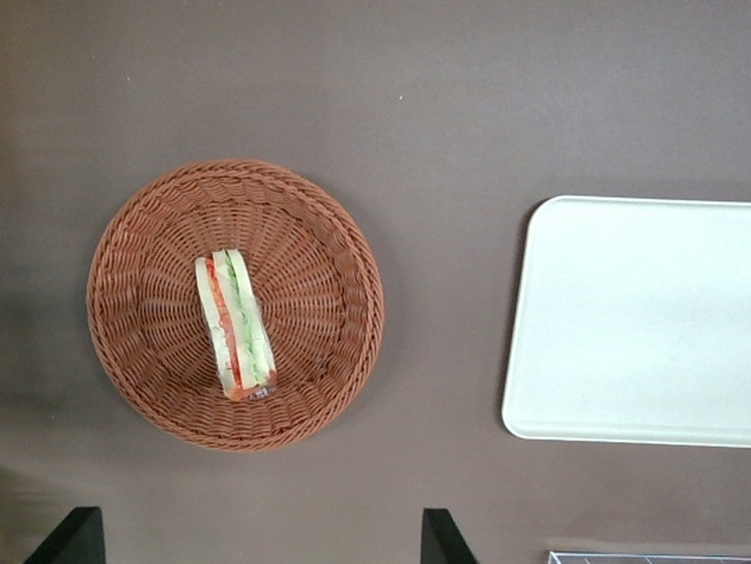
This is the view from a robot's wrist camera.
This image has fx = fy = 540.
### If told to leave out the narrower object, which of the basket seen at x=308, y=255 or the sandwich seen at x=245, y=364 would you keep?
The basket.

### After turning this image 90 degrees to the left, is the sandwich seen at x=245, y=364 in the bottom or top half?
Bottom.

